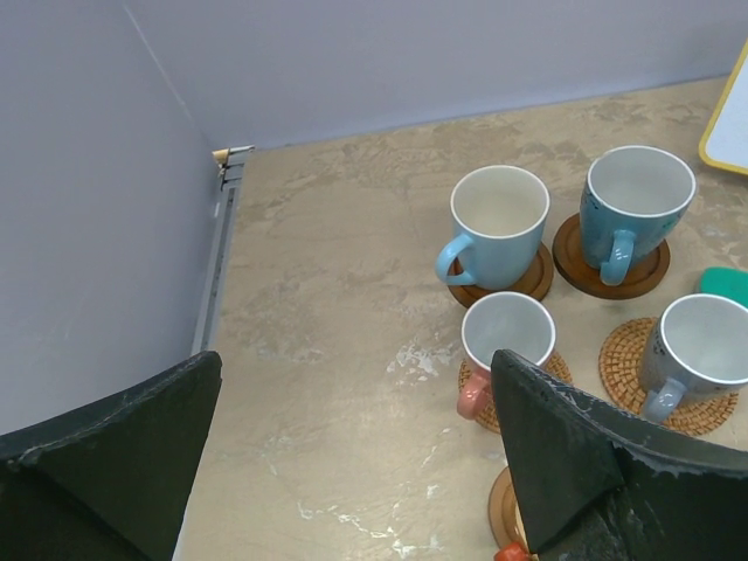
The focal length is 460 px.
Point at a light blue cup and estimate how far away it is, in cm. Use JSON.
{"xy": [500, 210], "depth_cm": 43.7}
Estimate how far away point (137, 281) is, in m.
0.464
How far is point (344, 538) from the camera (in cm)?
36.8
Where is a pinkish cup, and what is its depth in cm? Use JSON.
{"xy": [507, 331], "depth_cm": 39.0}
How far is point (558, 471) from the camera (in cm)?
9.4
